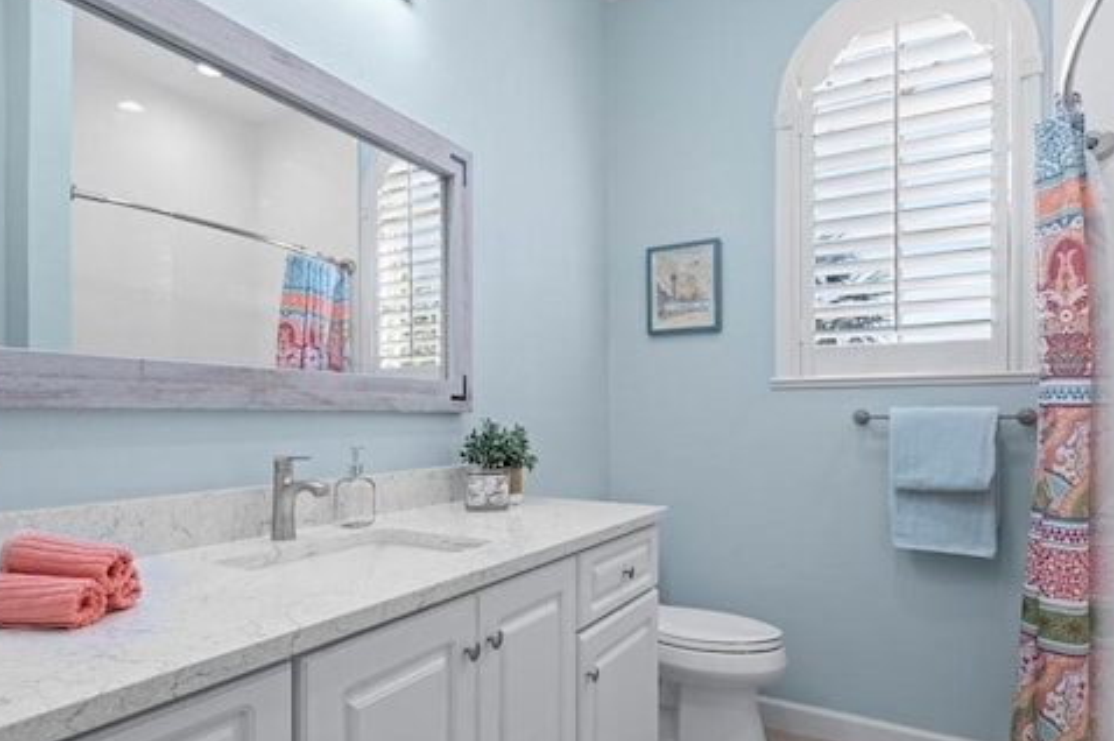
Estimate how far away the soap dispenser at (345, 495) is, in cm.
164.9
